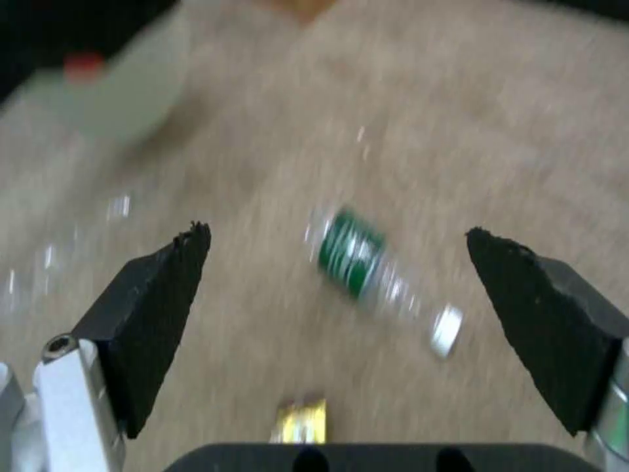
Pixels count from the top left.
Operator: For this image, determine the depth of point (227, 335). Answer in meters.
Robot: Around 0.372 meters.
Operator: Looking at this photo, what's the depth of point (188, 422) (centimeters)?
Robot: Looks like 32.7 centimeters.
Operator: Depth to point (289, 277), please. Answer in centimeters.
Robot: The camera is 40.5 centimeters from point (289, 277).
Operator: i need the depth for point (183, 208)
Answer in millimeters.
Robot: It's roughly 478 millimeters from the lens.
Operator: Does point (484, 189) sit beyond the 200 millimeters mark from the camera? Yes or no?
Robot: yes
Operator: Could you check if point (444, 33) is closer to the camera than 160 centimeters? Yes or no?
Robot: yes
